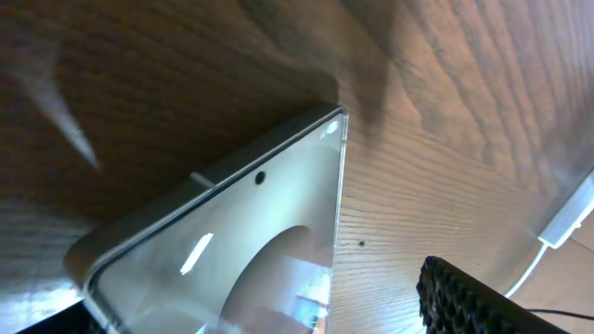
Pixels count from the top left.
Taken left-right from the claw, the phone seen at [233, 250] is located 0.7 inches left.
